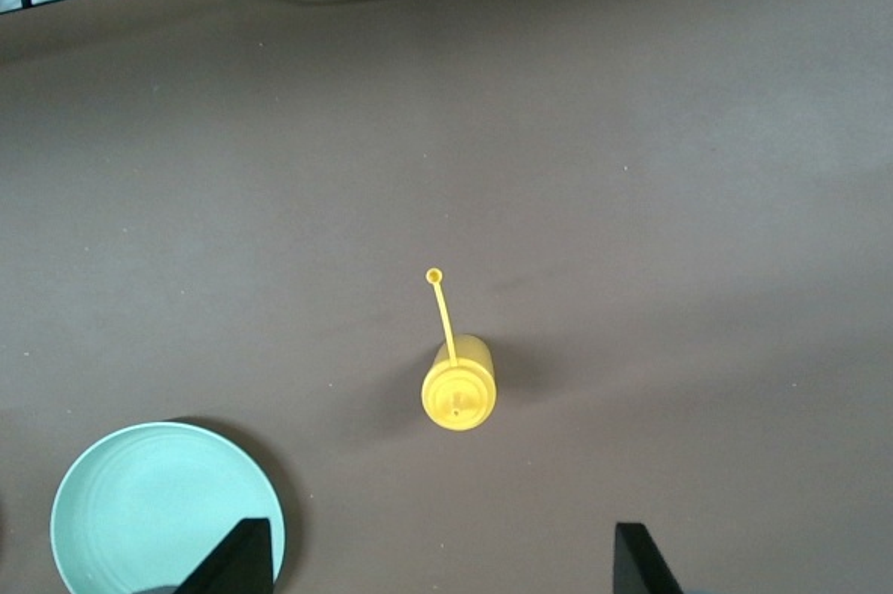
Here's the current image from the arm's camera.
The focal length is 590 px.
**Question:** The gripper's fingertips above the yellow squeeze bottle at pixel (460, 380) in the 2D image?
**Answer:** No.

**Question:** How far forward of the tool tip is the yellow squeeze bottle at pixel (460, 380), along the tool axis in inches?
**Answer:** Close to 7.9 inches.

